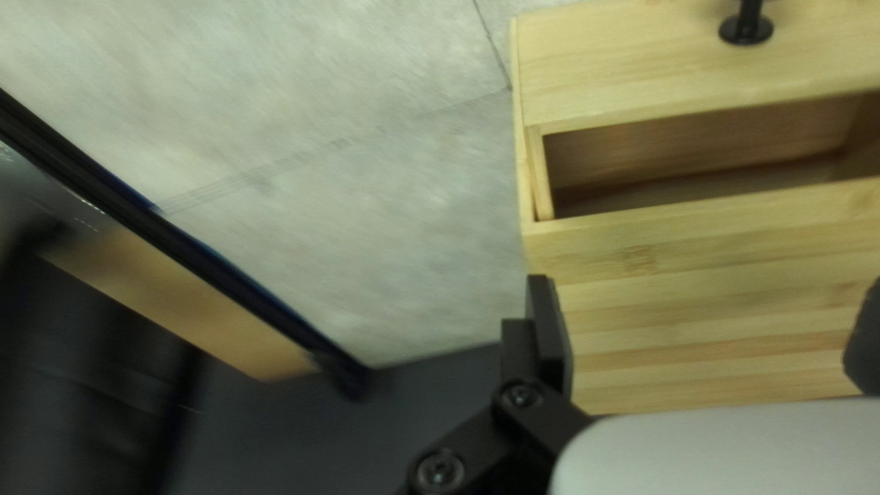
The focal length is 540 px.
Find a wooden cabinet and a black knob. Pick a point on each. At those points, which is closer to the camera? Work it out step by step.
Wooden cabinet: at (647, 270), depth ≈ 23.2 cm
Black knob: at (747, 27), depth ≈ 18.2 cm
Compare the depths: 18.2 < 23.2
Closer to the camera: black knob
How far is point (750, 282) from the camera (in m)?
0.238
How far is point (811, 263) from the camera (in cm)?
22.7
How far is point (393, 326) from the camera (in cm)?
59.6
